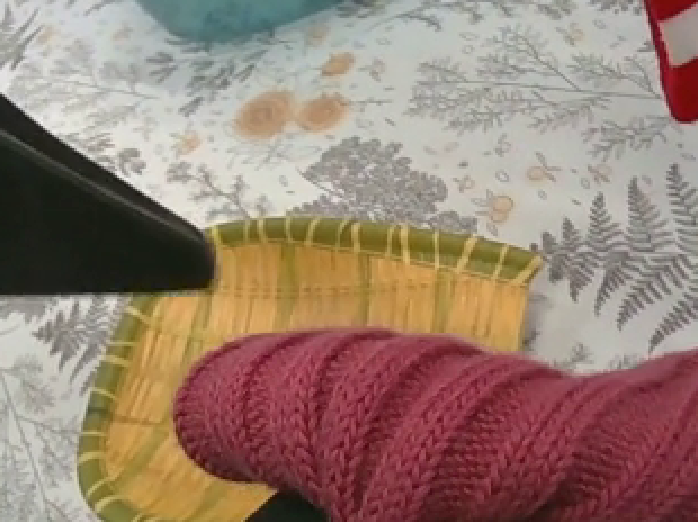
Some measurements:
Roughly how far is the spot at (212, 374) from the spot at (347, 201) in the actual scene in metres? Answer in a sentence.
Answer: Between the spot at (212, 374) and the spot at (347, 201), the distance is 0.379 metres.
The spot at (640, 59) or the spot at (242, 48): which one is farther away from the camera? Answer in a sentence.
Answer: Measured from the camera, the farther of the spot at (640, 59) and the spot at (242, 48) is the spot at (242, 48).
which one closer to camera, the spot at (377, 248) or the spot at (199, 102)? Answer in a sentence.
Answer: Depth-wise, of the spot at (377, 248) and the spot at (199, 102), the nearer is the spot at (377, 248).
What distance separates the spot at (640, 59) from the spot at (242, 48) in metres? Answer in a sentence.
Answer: A string stretched from the spot at (640, 59) to the spot at (242, 48) would measure 0.264 metres.
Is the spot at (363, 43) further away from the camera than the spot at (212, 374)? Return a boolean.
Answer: true
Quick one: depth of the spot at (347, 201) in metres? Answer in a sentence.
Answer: The camera sees the spot at (347, 201) at a depth of 0.489 metres.
